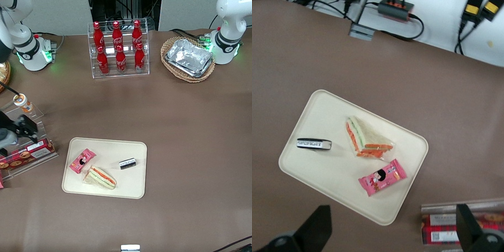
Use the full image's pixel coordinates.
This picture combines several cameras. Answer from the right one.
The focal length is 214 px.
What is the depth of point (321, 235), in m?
0.122
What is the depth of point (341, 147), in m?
0.619
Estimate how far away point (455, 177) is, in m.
0.585
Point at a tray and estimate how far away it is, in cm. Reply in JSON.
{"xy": [312, 122], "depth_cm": 63.4}
